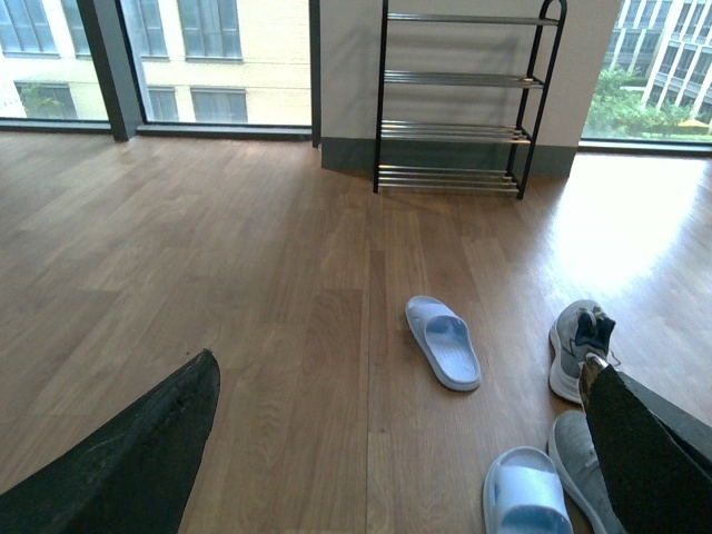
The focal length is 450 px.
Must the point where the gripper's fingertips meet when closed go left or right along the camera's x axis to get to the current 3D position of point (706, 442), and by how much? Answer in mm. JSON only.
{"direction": "right", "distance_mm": 48}

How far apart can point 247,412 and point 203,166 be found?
1219 mm

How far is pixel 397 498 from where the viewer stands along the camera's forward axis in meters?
0.589

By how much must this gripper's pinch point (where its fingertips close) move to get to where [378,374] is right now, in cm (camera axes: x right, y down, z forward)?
(3.2, 15.6, 67.5)

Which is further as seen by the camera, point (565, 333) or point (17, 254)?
point (17, 254)

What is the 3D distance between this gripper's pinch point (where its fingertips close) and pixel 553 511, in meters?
0.557

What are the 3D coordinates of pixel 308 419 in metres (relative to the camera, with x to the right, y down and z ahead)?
(-0.073, 0.231, 0.694)

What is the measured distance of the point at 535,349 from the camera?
84.1cm

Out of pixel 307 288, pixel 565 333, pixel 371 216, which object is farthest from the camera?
pixel 371 216

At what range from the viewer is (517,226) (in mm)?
1284

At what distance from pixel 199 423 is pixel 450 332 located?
786 millimetres

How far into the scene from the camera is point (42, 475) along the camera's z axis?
0.063 meters

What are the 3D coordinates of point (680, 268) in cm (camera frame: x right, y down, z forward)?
(81.6, -1.0, 110.3)

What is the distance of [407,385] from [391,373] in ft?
0.126

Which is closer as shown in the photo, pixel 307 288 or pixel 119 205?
pixel 307 288

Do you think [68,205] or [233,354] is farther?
[68,205]

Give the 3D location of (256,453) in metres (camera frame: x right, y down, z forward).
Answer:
(-0.144, 0.263, 0.643)

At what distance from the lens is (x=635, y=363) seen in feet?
2.665

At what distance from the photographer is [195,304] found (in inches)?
36.97

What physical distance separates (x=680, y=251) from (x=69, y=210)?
1.746 m

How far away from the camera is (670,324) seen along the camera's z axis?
0.911 meters

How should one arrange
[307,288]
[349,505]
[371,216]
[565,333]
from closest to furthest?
[349,505] < [565,333] < [307,288] < [371,216]

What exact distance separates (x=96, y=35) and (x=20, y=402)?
1.644m

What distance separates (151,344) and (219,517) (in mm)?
379

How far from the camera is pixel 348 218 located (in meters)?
1.305

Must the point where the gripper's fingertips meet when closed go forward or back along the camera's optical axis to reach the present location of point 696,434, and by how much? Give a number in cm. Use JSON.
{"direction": "back", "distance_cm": 2.9}

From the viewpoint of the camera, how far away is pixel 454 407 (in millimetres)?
723
